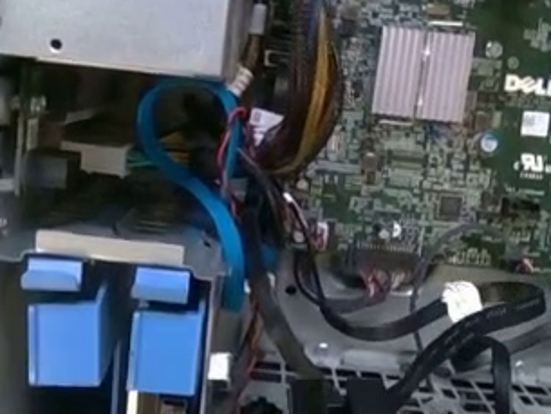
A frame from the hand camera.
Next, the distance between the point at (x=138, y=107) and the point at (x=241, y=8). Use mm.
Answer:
roughly 71 mm
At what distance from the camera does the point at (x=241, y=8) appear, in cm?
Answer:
Roughly 22.2 cm.
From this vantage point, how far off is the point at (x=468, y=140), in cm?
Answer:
Looks like 34.5 cm.
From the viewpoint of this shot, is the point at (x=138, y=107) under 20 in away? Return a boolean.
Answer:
true
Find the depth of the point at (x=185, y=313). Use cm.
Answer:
Its depth is about 21.8 cm.
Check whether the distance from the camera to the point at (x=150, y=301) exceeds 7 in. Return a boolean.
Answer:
true
